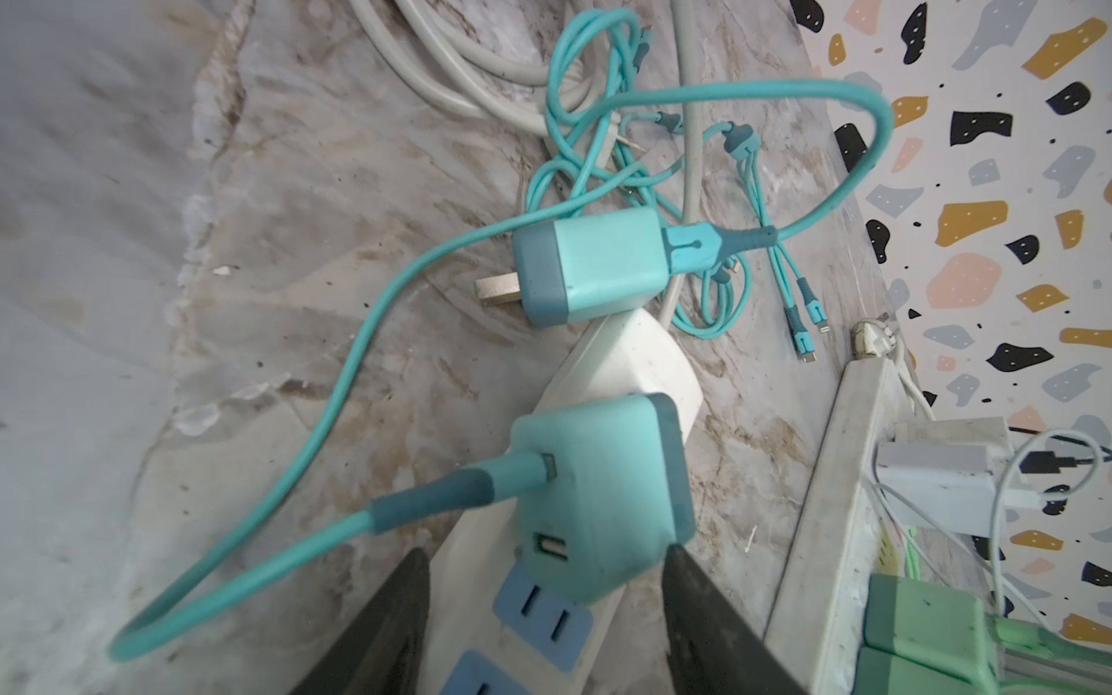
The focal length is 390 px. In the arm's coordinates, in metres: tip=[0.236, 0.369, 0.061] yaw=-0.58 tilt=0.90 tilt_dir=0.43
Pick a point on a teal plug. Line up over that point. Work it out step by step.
Teal plug: at (600, 525)
Going straight down, the gripper lands at: (549, 567)
Error right in the picture ≈ 0.005 m
Error up in the picture ≈ 0.010 m
Picture right, in the arm's axes = (cos(yaw), sin(yaw)) = (cos(-0.58), sin(-0.58)) = (0.836, -0.548)
Picture up, in the arm's axes = (-sin(yaw), cos(yaw)) = (0.548, 0.836)
Move = error right × picture right + error up × picture up = 0.005 × (0.836, -0.548) + 0.010 × (0.548, 0.836) = (0.010, 0.006) m
Goal = tip + move = (0.236, 0.369) + (0.010, 0.006) = (0.246, 0.375) m
Distance to move = √(0.010² + 0.006²) = 0.012 m
Lined up before moving (within 0.02 m)? 0.012 < 0.02, so yes
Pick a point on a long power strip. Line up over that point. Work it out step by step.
Long power strip: at (511, 640)
Going straight down, the gripper lands at: (549, 567)
Error right in the picture ≈ -0.001 m
Error up in the picture ≈ -0.019 m
Picture right, in the arm's axes = (cos(yaw), sin(yaw)) = (cos(-0.58), sin(-0.58)) = (0.836, -0.548)
Picture up, in the arm's axes = (-sin(yaw), cos(yaw)) = (0.548, 0.836)
Move = error right × picture right + error up × picture up = -0.001 × (0.836, -0.548) + (-0.019) × (0.548, 0.836) = (-0.011, -0.015) m
Goal = tip + move = (0.236, 0.369) + (-0.011, -0.015) = (0.225, 0.354) m
Distance to move = √((-0.011)² + (-0.015)²) = 0.019 m
Lined up before moving (within 0.02 m)? 0.019 < 0.02, so yes
